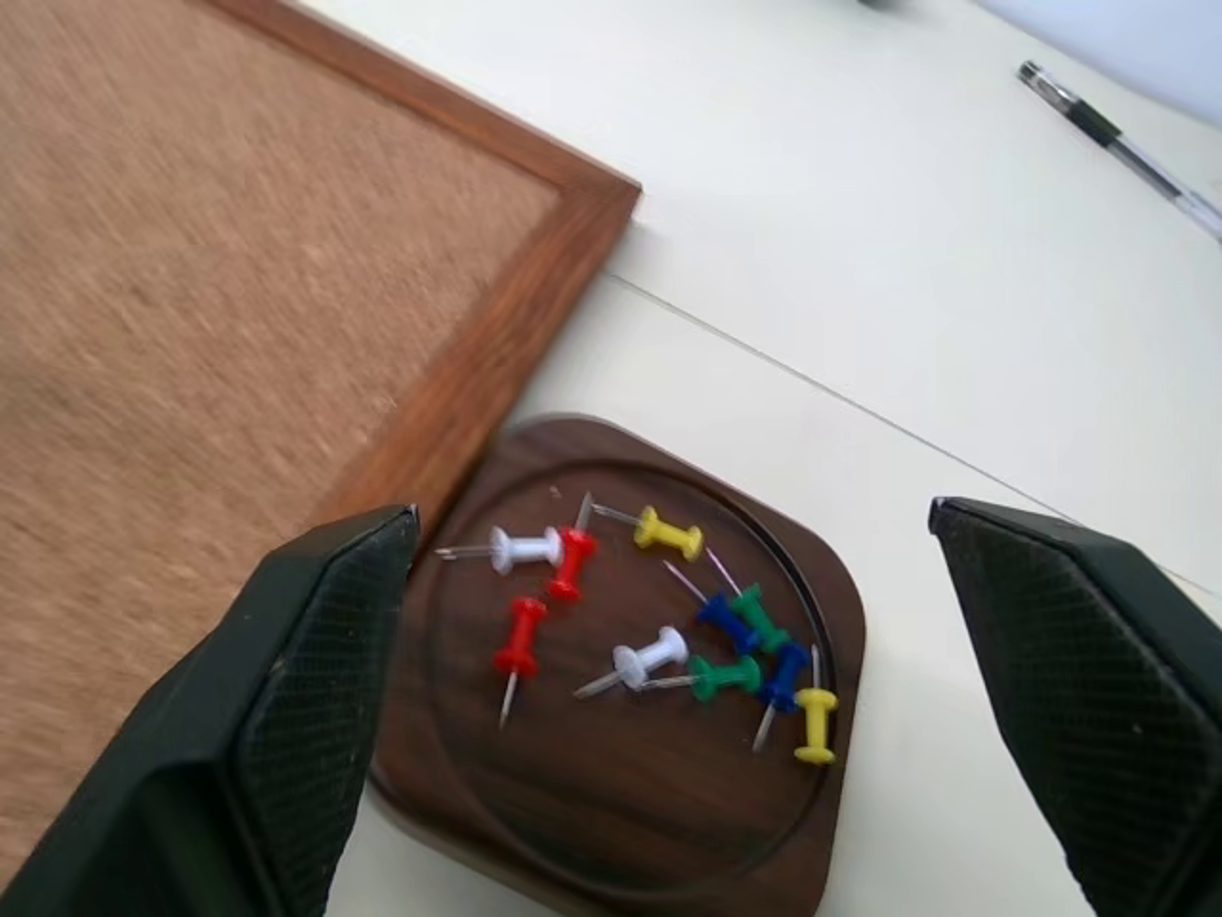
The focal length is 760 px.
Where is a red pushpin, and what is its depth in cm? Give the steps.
Location: (516, 660)
Opposite edges: (507, 716), (526, 599)
Size in pixels = sqrt((526 - 507)^2 + (716 - 599)^2) = 119 px
True size ≈ 2.2 cm
Distance from the camera = focal length * true size / size in pixels = 760 * 2.2 / 119 = 14.1 cm
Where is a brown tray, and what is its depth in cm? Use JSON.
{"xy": [638, 820], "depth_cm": 13.4}
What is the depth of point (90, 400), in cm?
13.2
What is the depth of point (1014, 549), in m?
0.084
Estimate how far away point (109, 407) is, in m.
0.133
